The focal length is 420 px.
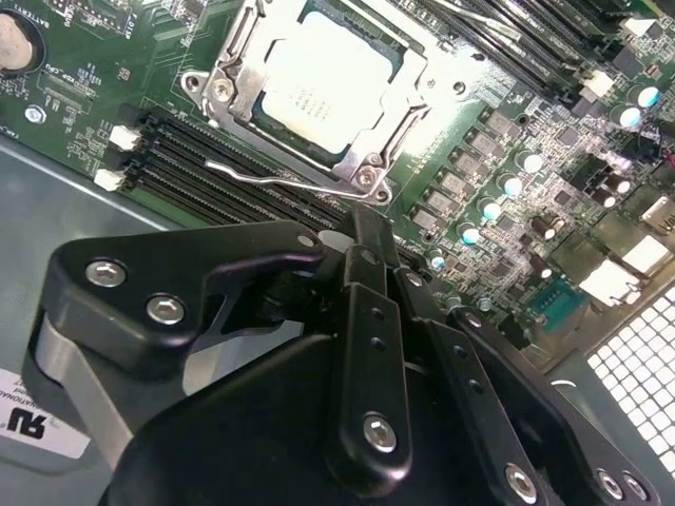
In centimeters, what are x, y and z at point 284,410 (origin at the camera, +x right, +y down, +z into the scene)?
(-0.8, 2.6, 6.8)

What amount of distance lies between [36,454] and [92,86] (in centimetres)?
14.3

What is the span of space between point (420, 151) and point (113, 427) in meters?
0.16

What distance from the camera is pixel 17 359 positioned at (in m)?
0.12

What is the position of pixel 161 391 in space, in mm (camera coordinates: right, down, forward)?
(-28, 23, 68)

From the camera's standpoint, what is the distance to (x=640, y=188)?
19.1cm

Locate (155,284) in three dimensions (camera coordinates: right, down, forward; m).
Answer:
(-0.032, 0.006, 0.074)

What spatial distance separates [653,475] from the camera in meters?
0.15

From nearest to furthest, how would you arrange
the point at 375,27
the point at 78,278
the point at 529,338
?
1. the point at 78,278
2. the point at 375,27
3. the point at 529,338

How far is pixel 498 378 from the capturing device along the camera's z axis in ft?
0.34

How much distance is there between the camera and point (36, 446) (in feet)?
0.33

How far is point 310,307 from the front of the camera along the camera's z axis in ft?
0.37

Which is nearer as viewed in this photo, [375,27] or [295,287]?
[295,287]

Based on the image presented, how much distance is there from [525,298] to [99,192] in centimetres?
22.1

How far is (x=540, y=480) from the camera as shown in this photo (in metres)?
0.07

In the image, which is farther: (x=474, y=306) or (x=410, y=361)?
(x=474, y=306)

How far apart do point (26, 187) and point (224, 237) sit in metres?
0.13

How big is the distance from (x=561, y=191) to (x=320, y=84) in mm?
123

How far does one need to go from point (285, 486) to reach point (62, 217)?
16.1 centimetres

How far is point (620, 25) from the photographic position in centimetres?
15.0

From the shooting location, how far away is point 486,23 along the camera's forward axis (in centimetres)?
16.1

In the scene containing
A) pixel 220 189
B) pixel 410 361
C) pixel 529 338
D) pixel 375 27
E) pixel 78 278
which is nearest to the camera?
pixel 78 278
